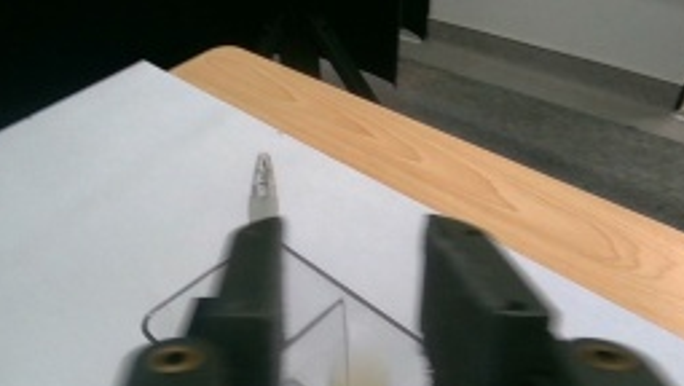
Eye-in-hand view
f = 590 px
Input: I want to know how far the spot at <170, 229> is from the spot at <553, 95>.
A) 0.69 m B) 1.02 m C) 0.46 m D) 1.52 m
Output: D) 1.52 m
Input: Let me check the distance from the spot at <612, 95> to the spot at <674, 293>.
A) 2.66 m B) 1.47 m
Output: B) 1.47 m
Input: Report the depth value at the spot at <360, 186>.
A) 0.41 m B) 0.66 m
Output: A) 0.41 m
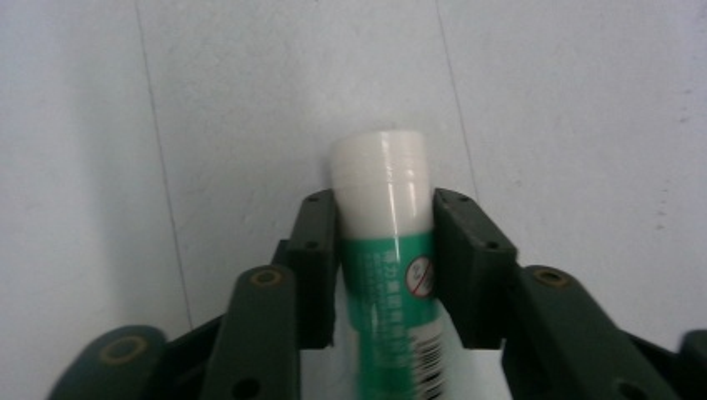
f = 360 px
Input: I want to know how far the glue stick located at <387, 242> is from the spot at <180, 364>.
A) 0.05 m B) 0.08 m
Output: A) 0.05 m
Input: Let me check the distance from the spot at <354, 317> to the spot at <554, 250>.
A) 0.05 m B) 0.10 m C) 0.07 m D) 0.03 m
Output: C) 0.07 m
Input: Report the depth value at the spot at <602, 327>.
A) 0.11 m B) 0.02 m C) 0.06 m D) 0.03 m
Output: C) 0.06 m
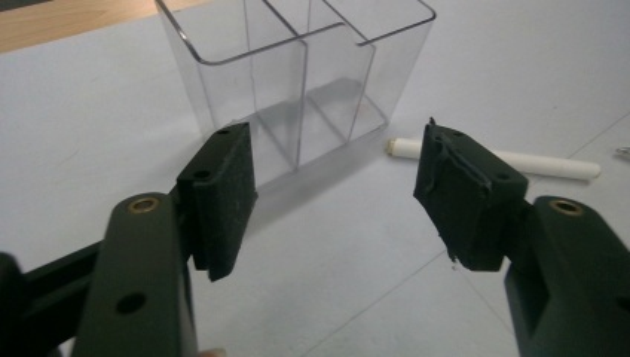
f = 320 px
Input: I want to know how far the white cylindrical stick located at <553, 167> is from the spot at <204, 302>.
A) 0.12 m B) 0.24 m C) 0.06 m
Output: B) 0.24 m
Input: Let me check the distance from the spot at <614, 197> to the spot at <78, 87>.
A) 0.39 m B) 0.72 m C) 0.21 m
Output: A) 0.39 m
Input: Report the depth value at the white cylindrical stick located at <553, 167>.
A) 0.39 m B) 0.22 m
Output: B) 0.22 m
